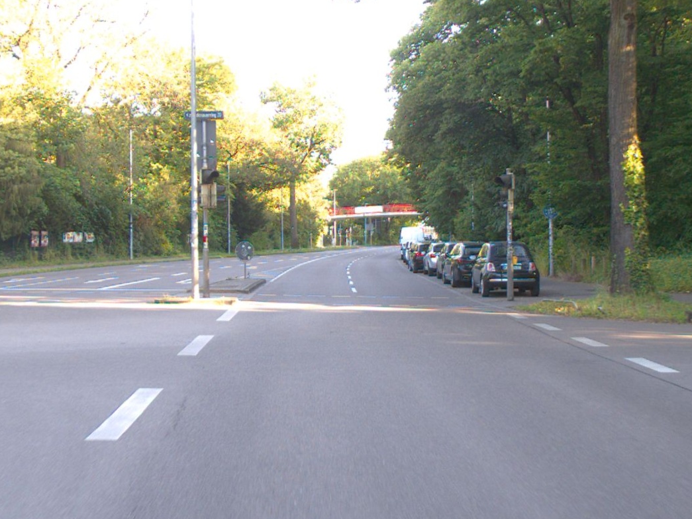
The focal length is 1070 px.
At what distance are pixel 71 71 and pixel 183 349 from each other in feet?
179

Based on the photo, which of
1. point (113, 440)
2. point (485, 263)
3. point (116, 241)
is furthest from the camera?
point (116, 241)

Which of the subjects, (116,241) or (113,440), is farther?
(116,241)

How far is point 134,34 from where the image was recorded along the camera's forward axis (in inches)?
2601

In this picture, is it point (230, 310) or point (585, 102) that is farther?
point (585, 102)

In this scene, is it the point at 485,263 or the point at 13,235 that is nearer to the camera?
the point at 485,263

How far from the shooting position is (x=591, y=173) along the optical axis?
38964 mm

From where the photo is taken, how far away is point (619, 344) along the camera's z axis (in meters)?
15.8

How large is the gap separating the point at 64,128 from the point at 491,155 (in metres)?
22.6

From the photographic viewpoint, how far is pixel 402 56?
178ft

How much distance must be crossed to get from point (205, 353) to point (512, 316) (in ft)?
28.6

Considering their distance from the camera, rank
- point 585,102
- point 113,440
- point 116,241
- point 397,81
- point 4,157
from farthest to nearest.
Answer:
1. point 116,241
2. point 397,81
3. point 4,157
4. point 585,102
5. point 113,440

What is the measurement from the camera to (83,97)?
218ft

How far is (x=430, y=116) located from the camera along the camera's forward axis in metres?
55.1

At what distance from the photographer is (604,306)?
72.8ft

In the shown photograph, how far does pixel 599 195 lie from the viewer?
3753 cm

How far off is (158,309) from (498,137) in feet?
113

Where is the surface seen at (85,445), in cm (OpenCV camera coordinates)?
(-197, 134, 807)

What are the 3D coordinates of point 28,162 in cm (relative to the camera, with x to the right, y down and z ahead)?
(-1544, -451, 5166)

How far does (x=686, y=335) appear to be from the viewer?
56.8ft

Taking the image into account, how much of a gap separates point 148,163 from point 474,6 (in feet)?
154

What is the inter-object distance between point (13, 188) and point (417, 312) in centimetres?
3436

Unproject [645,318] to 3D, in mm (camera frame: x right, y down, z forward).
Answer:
(5849, 1097, 20973)
